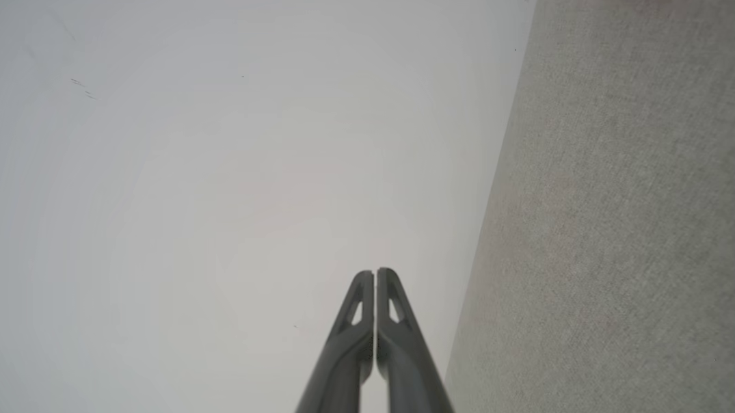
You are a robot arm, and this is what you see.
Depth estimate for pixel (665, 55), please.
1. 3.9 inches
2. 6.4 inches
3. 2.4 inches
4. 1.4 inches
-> 2.
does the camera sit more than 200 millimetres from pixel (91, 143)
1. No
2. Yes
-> 2.
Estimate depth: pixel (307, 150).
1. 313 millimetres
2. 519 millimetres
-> 2.
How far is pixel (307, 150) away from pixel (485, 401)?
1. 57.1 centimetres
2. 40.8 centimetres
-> 2.
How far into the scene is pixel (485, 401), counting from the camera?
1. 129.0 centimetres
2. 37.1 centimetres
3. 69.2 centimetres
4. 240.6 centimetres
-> 2.
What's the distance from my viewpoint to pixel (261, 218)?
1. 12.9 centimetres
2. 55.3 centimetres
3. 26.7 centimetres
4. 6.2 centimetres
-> 2.
